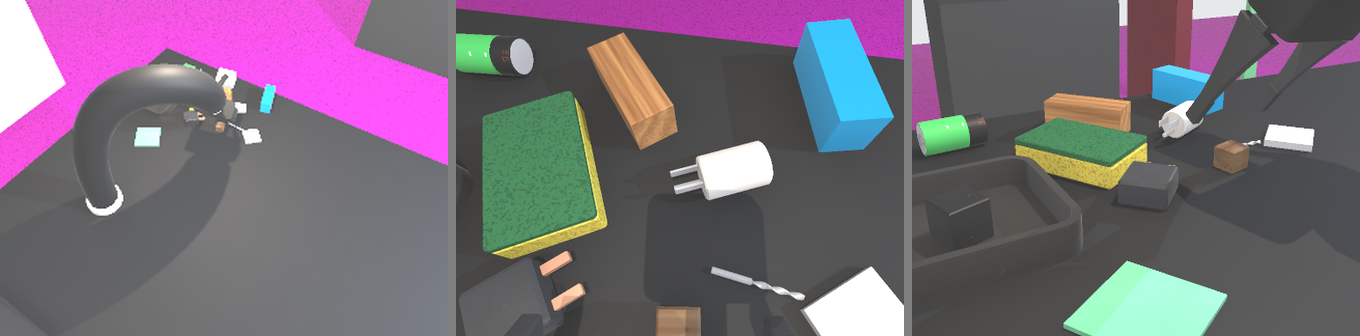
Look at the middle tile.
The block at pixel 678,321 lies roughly 3.4 centimeters from the fingertips.
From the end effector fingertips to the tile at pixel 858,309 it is 11.5 centimeters.
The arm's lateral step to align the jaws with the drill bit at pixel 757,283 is 5.8 centimeters right.
